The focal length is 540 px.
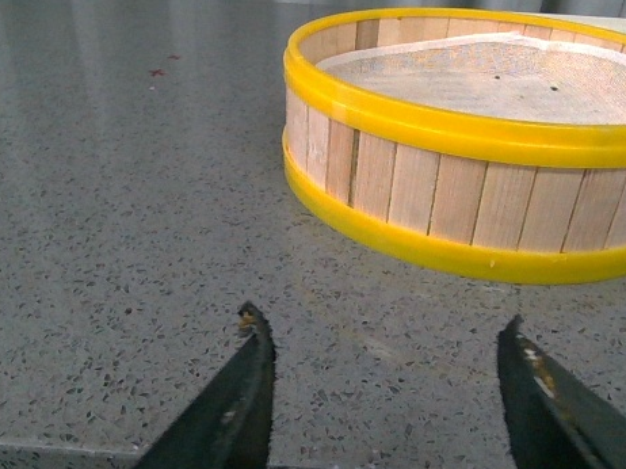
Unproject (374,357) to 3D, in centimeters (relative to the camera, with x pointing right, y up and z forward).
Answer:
(2.1, -4.2, 18.5)

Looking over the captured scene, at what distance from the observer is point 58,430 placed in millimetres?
159

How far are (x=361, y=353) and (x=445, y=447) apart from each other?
44 mm

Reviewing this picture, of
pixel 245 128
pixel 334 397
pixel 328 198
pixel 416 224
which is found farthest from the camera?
pixel 245 128

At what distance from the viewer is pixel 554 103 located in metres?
0.32

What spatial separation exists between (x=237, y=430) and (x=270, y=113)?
1.071 ft

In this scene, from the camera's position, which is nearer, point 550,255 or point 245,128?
point 550,255

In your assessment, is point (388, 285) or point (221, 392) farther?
point (388, 285)

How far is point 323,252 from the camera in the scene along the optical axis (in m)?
0.24

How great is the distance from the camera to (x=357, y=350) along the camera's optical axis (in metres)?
0.19

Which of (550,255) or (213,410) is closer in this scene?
(213,410)

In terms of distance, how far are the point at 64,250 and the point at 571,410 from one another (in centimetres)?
21.6

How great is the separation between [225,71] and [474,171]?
315 mm

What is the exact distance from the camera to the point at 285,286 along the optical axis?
21.8cm

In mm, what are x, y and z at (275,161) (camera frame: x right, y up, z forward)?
(-21, 42, 314)

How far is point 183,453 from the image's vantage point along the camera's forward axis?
0.07m

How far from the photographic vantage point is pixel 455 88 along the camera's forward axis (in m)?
0.34

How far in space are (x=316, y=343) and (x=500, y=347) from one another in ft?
0.34

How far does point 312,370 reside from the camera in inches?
7.08

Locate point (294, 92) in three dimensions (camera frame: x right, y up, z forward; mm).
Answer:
(-8, 66, 251)

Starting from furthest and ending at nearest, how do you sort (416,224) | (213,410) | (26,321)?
1. (416,224)
2. (26,321)
3. (213,410)

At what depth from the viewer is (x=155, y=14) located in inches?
26.20

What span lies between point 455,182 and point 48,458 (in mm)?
163
